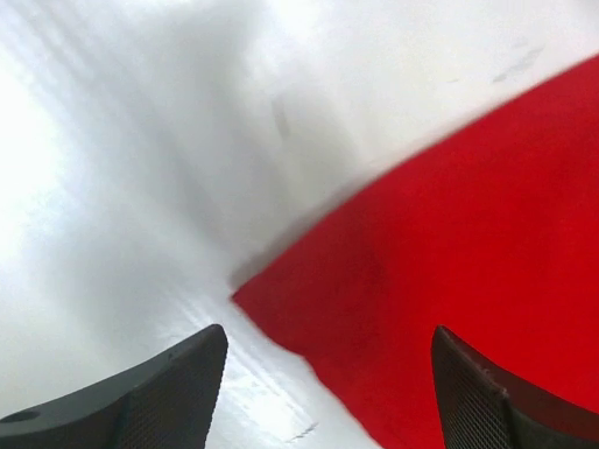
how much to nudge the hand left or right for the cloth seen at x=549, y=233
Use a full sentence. The lateral shift required before the jaws line up with the cloth is 101 mm right.
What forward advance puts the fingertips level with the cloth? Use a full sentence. Projected onto the approach axis, the distance from the fingertips to the cloth comes to 71 mm.
